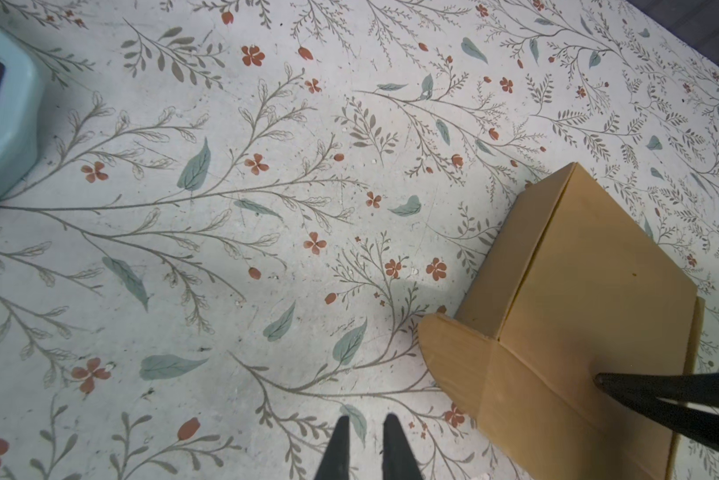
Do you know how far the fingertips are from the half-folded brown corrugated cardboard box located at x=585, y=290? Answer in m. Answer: 0.174 m
